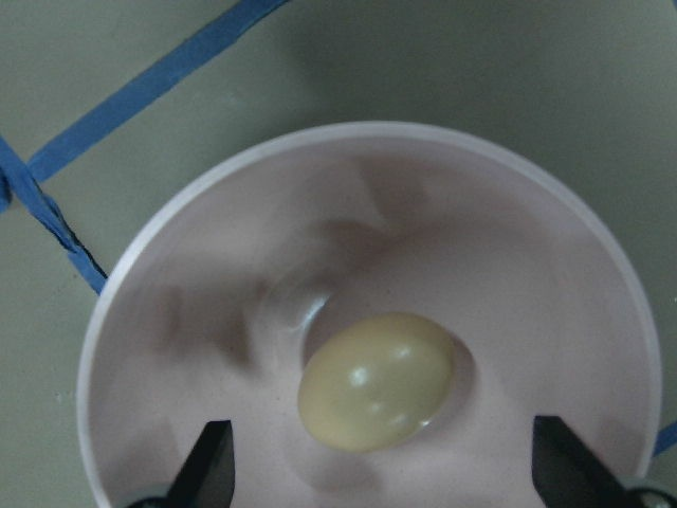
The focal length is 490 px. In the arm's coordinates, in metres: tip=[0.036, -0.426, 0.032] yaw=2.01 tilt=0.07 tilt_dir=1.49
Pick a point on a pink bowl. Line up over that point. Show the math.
Pink bowl: pixel (211, 265)
Where the gripper would land: (378, 428)
Offset right in the picture ≈ -0.051 m
Offset up in the picture ≈ 0.056 m
Picture right, in the arm's axes = (cos(yaw), sin(yaw)) = (cos(2.01), sin(2.01)) = (-0.425, 0.905)
Picture up, in the arm's axes = (-sin(yaw), cos(yaw)) = (-0.905, -0.425)
Move = offset right × picture right + offset up × picture up = -0.051 × (-0.425, 0.905) + 0.056 × (-0.905, -0.425) = (-0.029, -0.070) m
New position = tip + move = (0.036, -0.426) + (-0.029, -0.070) = (0.007, -0.496) m
Distance to move = √((-0.029)² + (-0.070)²) = 0.076 m
Already lined up (within 0.02 m)? 0.076 ≥ 0.02, so no
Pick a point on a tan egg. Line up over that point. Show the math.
Tan egg: pixel (378, 380)
Where the gripper would land: (378, 428)
Offset right in the picture ≈ 0.000 m
Offset up in the picture ≈ 0.017 m
Picture right, in the arm's axes = (cos(yaw), sin(yaw)) = (cos(2.01), sin(2.01)) = (-0.425, 0.905)
Picture up, in the arm's axes = (-sin(yaw), cos(yaw)) = (-0.905, -0.425)
Move = offset right × picture right + offset up × picture up = 0.000 × (-0.425, 0.905) + 0.017 × (-0.905, -0.425) = (-0.015, -0.007) m
New position = tip + move = (0.036, -0.426) + (-0.015, -0.007) = (0.021, -0.433) m
Distance to move = √((-0.015)² + (-0.007)²) = 0.017 m
Already lined up (within 0.02 m)? 0.017 < 0.02, so yes
